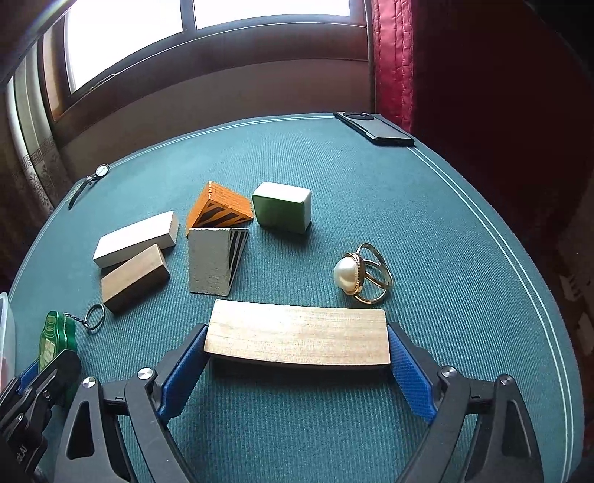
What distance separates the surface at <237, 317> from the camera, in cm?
about 11.0 centimetres

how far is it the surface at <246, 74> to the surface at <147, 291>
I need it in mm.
about 574 millimetres

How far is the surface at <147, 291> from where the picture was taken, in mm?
about 142 millimetres

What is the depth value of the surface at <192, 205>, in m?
about 0.204 metres

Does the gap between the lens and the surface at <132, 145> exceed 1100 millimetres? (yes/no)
no

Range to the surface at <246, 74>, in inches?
about 16.8 inches

